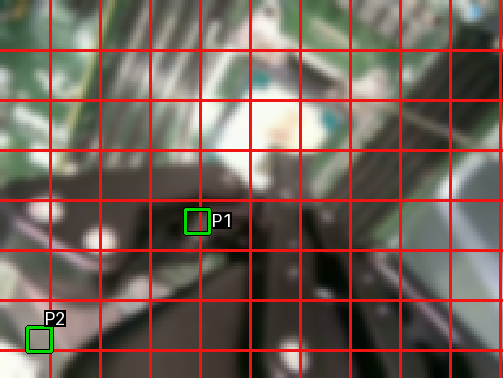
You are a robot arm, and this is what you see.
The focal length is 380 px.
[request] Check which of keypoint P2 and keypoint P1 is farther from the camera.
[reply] keypoint P1
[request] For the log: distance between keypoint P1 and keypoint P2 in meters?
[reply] approximately 0.049 m
